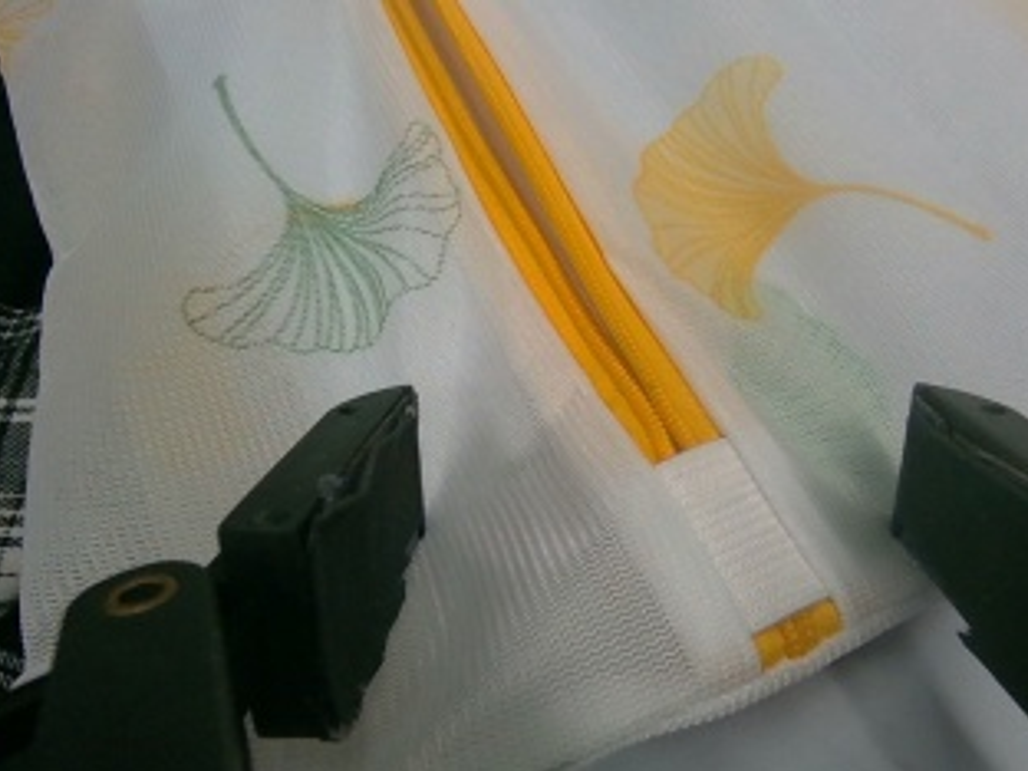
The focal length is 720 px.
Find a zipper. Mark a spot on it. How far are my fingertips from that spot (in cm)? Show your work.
Where the fingertips would meet: pixel (655, 436), depth ≈ 11.2 cm
Zipper: pixel (611, 341), depth ≈ 11.3 cm
Ahead = object depth - fingertip depth = 11.3 - 11.2 = 0.1 cm
Right of the fingertips ≈ -0.7 cm
Down from the fingertips ≈ -1.5 cm
Distance = √(ahead² + right² + down²) = √(0.1² + (-0.7)² + (-1.5)²) = 1.7 cm
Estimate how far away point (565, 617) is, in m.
0.081
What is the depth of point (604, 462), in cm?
10.2
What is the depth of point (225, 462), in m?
0.100
